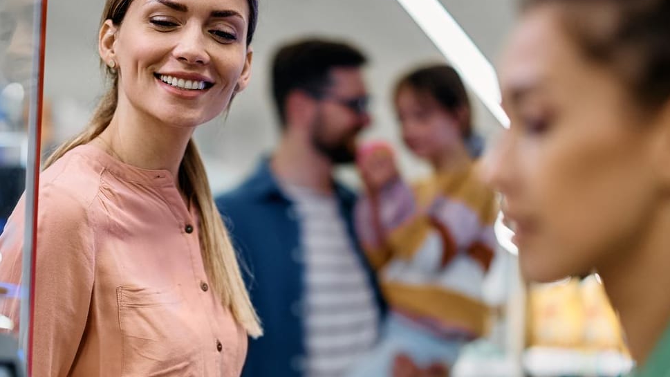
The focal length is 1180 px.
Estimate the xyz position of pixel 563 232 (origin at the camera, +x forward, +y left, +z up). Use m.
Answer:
(0.73, -0.14, -0.03)

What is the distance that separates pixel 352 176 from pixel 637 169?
771 centimetres

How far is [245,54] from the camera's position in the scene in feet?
6.29

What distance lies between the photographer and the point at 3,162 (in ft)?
7.05

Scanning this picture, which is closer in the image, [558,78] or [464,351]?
[558,78]

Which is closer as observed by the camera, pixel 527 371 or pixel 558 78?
pixel 558 78

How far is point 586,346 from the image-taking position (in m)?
5.53

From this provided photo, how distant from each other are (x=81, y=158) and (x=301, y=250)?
4.64 metres

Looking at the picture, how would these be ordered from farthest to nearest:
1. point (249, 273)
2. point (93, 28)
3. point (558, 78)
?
point (93, 28) > point (249, 273) > point (558, 78)

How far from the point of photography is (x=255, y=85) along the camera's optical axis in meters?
8.19

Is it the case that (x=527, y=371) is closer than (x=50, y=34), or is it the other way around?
(x=527, y=371)

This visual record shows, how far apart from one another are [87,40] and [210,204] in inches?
221

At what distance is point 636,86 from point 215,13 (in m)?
1.18

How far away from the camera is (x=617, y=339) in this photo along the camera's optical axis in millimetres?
5450

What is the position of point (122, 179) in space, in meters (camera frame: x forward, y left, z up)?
(1.78, 0.32, 0.01)

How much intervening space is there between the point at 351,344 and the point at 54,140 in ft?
6.57

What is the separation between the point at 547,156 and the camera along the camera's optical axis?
28.3 inches

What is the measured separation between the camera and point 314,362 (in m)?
6.39

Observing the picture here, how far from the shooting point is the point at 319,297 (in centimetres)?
644

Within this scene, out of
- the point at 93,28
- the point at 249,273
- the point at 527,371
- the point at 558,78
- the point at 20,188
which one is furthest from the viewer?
the point at 93,28

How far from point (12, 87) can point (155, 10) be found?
24 cm

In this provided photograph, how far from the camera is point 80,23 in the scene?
24.0ft

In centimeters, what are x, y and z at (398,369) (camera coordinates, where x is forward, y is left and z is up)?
(628, -34, -97)
